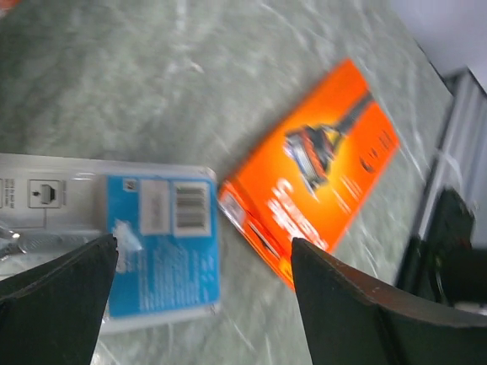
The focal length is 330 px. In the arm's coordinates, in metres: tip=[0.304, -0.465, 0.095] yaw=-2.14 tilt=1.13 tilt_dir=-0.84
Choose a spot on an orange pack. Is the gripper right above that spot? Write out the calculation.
Orange pack: at (304, 183)
Where the gripper would land: (163, 247)
Error right in the picture ≈ 0.112 m
Error up in the picture ≈ 0.054 m
Picture right, in the arm's axes = (cos(yaw), sin(yaw)) = (cos(-2.14), sin(-2.14)) = (-0.539, -0.842)
Picture up, in the arm's axes = (-sin(yaw), cos(yaw)) = (0.842, -0.539)
Move = error right * picture right + error up * picture up = 0.112 * (-0.539, -0.842) + 0.054 * (0.842, -0.539) = (-0.015, -0.123) m
Target = tip + move = (0.304, -0.465) + (-0.015, -0.123) = (0.289, -0.588) m
Distance to move = sqrt((-0.015)^2 + (-0.123)^2) = 0.124 m
Lined up (within 0.02 m)? 0.124 >= 0.02, so no
